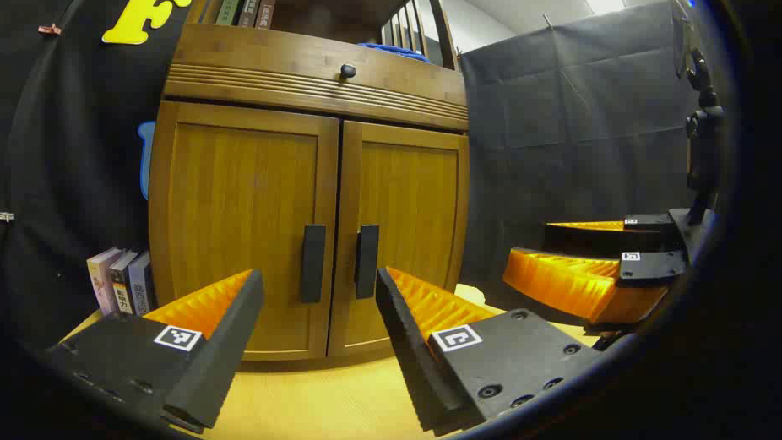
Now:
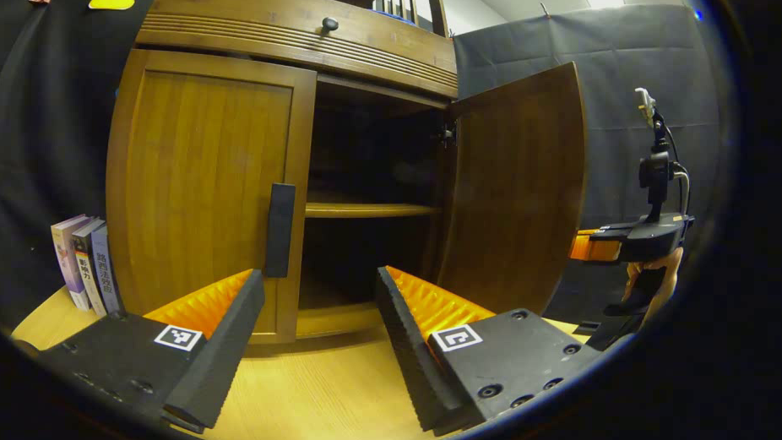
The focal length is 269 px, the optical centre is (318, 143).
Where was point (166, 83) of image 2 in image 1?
[199, 134]
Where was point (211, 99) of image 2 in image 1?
[244, 149]
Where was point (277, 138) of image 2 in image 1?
[307, 182]
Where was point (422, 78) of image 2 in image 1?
[435, 114]
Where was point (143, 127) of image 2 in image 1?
[181, 177]
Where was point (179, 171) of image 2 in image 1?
[219, 216]
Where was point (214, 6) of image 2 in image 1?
[236, 55]
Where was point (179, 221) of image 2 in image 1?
[221, 260]
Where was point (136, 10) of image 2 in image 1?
[151, 46]
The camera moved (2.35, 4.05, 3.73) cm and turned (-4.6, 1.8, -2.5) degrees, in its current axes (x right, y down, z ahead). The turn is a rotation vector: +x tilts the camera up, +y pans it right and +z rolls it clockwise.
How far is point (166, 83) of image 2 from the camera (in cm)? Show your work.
Match in image 1: (199, 134)
Lens distortion: too large to triangulate
Depth by eye ≈ 30.6 cm
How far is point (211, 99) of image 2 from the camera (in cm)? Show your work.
Match in image 1: (244, 149)
Lens distortion: too large to triangulate
Depth by eye ≈ 32.7 cm
